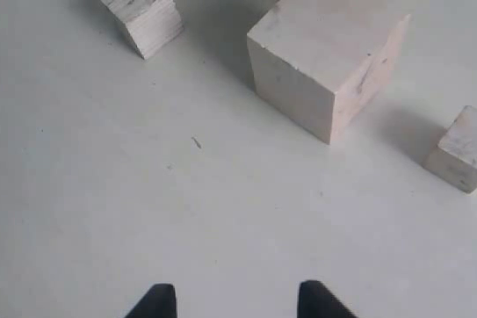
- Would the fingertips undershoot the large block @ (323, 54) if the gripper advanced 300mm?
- no
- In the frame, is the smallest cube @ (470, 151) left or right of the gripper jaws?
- right
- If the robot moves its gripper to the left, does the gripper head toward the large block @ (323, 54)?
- no
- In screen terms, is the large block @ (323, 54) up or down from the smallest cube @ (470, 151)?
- up
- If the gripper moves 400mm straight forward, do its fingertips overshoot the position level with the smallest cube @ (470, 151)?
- yes
